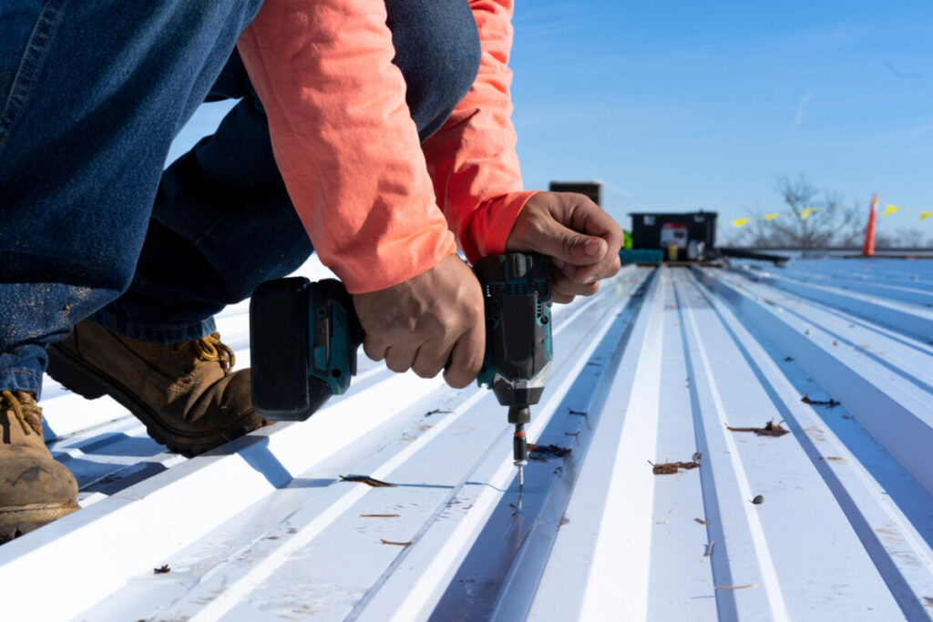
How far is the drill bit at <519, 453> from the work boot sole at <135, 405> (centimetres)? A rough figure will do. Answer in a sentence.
Going straight from the drill bit at <519, 453> to the work boot sole at <135, 405> covers 41 centimeters.
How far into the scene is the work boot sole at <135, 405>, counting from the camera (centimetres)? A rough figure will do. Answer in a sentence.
Seen from the camera, the work boot sole at <135, 405> lies at a depth of 103 centimeters.
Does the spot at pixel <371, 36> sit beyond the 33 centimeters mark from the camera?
yes
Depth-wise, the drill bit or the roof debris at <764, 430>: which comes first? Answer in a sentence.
In the comparison between the drill bit and the roof debris at <764, 430>, the closer to the camera is the drill bit.
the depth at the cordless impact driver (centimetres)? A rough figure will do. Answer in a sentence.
The cordless impact driver appears at a camera distance of 89 centimeters.
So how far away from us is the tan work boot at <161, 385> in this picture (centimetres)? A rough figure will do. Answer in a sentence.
The estimated depth of the tan work boot at <161, 385> from the camera is 102 centimeters.
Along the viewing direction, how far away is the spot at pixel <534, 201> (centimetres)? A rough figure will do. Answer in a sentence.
In camera coordinates, the spot at pixel <534, 201> has a depth of 94 centimeters.
